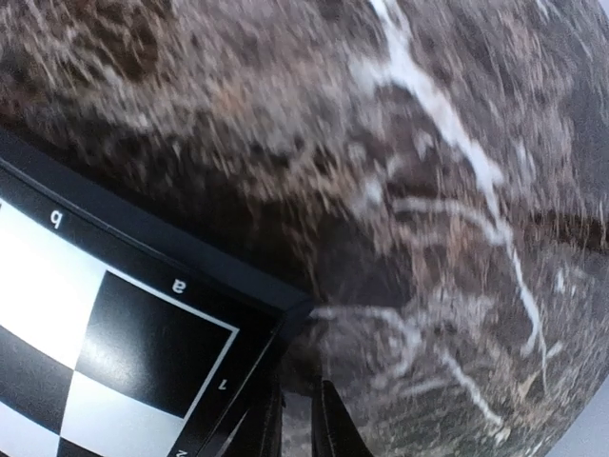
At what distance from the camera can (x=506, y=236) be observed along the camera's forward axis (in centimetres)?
10.1

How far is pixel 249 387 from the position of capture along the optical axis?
7.9 centimetres

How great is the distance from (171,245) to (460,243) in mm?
85

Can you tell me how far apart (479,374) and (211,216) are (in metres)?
0.121

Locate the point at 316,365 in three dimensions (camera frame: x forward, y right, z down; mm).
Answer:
(96, 6, 42)

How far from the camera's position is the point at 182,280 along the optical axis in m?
0.070

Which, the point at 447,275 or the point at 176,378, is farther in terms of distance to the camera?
the point at 447,275

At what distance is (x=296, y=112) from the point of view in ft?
0.262

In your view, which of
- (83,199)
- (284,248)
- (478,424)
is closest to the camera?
(83,199)

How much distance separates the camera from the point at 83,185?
0.061 meters

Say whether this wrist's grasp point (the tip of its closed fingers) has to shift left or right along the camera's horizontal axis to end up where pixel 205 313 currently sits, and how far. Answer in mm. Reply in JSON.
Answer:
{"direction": "left", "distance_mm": 21}

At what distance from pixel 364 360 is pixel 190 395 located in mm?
55

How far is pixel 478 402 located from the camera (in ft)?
0.384

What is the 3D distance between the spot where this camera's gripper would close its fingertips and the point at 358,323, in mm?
30

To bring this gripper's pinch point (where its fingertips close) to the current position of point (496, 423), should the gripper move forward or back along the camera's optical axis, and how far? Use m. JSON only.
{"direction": "forward", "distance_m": 0.032}

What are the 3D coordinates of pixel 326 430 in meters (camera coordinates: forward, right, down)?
(0.067, 0.007, 0.047)

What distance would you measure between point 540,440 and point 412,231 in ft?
0.669

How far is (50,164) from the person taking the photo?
5.9 centimetres

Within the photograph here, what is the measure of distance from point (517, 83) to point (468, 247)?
0.205 ft

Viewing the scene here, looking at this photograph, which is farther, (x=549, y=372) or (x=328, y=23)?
(x=549, y=372)

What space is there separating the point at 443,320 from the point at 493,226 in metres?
0.037

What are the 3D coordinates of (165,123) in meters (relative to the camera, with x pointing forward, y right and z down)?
(0.075, -0.033, -0.027)

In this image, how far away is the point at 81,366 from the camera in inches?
2.60

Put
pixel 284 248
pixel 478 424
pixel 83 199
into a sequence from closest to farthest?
1. pixel 83 199
2. pixel 284 248
3. pixel 478 424

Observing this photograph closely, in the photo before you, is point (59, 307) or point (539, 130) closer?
point (59, 307)

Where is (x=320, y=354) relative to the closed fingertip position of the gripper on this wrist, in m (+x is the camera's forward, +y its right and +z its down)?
(0.002, 0.007, -0.013)

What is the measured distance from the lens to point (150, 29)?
0.224 feet
